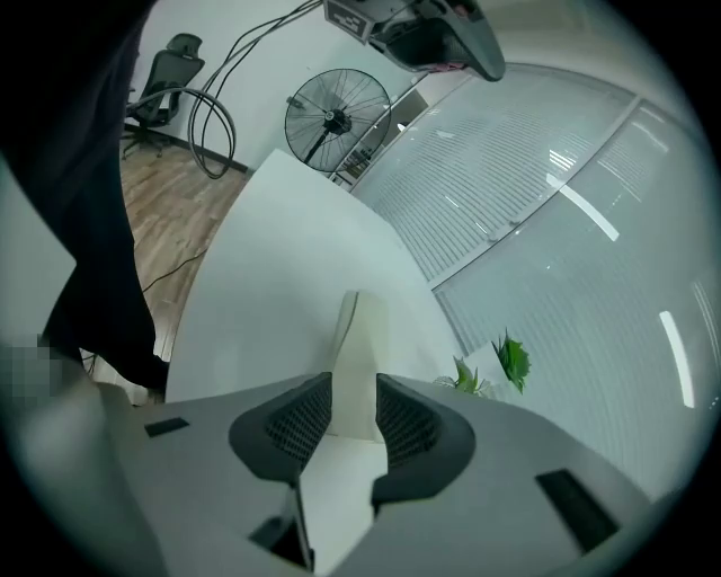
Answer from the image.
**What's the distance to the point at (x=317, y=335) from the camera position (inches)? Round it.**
7

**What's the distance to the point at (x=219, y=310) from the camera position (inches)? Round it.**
5

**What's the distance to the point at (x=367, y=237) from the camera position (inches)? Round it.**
18

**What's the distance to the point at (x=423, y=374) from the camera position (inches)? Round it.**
10

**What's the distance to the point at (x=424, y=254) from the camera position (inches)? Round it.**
26

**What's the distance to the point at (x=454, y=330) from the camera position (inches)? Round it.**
19

